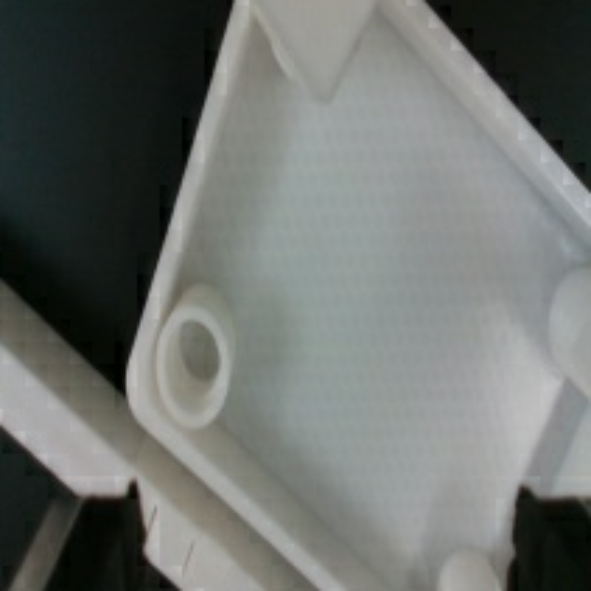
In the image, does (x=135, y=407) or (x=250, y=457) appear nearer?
(x=135, y=407)

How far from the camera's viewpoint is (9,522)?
24.0 centimetres

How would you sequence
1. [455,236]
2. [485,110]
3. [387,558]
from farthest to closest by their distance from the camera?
1. [387,558]
2. [455,236]
3. [485,110]

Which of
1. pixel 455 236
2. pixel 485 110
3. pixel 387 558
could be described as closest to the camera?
pixel 485 110

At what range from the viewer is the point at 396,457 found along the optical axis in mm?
236

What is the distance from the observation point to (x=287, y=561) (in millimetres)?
235

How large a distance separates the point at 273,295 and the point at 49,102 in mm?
119

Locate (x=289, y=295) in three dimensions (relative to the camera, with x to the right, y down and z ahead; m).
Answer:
(-0.003, 0.000, 0.224)

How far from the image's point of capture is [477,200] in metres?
0.22

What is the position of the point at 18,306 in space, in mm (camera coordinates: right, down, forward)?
(-136, 3, 219)

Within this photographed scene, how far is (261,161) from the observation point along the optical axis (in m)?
0.21

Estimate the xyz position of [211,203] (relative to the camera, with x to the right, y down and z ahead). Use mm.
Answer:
(-41, -26, 217)

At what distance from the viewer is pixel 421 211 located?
21.8cm

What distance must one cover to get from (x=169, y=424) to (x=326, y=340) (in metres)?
0.08

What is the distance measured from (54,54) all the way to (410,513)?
0.22 metres

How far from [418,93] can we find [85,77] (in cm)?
15.9

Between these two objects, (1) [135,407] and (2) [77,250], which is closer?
(1) [135,407]

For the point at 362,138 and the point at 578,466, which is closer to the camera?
the point at 362,138

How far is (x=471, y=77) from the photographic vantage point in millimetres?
195

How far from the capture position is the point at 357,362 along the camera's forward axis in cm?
22.9

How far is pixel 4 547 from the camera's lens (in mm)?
242

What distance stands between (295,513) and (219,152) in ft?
0.36

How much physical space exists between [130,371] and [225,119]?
79 mm
